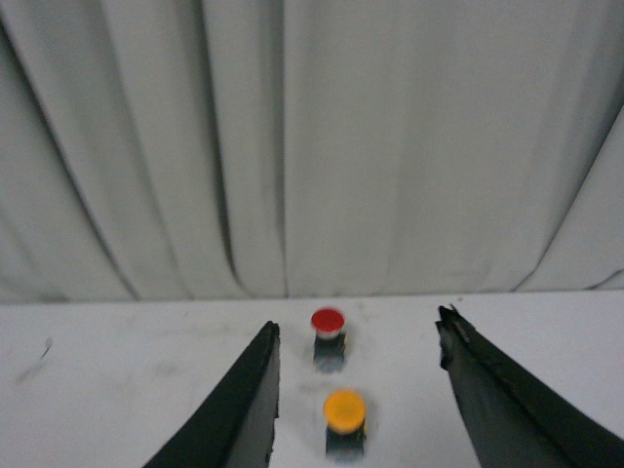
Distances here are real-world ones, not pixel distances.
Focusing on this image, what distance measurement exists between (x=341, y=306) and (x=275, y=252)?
0.429ft

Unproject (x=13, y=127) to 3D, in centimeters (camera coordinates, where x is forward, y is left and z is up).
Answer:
(40.1, 31.2, 11.6)

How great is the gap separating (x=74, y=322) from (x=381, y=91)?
0.521 meters

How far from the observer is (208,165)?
42.3 centimetres

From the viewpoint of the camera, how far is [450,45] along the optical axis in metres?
0.349

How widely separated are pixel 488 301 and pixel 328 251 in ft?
0.811

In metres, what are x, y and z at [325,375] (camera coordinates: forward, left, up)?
(0.460, -0.015, -0.163)

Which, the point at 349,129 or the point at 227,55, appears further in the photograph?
the point at 349,129

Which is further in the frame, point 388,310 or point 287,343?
point 388,310

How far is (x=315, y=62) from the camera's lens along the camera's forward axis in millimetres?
358

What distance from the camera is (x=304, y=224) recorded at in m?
0.471

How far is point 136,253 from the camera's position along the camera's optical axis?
0.508m

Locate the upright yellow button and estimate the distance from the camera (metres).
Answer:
(343, 414), 0.342 metres

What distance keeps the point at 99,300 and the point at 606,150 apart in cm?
68.1

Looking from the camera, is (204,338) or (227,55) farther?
(204,338)

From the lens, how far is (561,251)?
49.1cm

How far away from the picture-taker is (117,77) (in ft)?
1.223

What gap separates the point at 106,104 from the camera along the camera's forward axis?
38.7 cm
